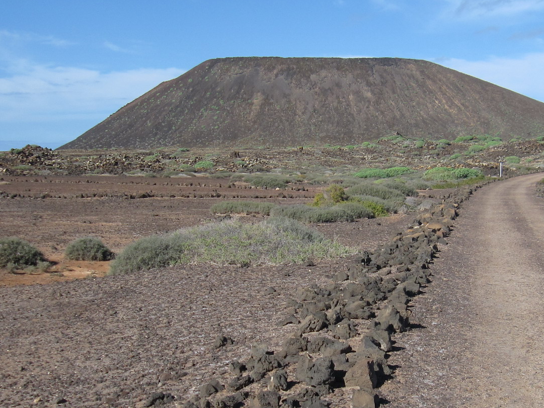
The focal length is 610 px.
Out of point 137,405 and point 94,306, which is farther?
point 94,306

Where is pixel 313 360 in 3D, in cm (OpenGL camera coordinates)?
(44, -167, -641)

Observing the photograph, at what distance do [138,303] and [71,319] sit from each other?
113 centimetres

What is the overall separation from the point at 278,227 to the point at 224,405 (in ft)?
34.4

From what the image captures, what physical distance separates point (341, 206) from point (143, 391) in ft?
56.0

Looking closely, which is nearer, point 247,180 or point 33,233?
point 33,233

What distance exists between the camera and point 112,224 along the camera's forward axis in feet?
74.9

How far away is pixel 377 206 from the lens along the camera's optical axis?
24.0 meters

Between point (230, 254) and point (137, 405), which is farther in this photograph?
point (230, 254)

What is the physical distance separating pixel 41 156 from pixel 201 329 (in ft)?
201

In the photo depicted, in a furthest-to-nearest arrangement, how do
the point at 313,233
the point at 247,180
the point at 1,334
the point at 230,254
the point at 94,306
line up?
the point at 247,180 > the point at 313,233 > the point at 230,254 > the point at 94,306 > the point at 1,334

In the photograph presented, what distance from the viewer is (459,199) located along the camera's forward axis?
28714 millimetres

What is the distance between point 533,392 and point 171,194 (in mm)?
31463

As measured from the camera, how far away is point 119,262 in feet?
42.4

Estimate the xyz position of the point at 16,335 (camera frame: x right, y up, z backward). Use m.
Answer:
(-3.32, -1.73, -8.26)

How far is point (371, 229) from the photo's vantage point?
19.8m

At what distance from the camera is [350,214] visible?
72.4 feet

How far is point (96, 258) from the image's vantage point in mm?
15282

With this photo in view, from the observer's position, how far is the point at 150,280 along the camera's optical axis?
457 inches

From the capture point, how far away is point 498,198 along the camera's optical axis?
101 ft

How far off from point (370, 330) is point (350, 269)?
408cm

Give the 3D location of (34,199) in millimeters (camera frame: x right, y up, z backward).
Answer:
(-11805, 118, -32252)

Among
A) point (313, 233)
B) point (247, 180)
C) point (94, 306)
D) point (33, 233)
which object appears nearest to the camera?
point (94, 306)
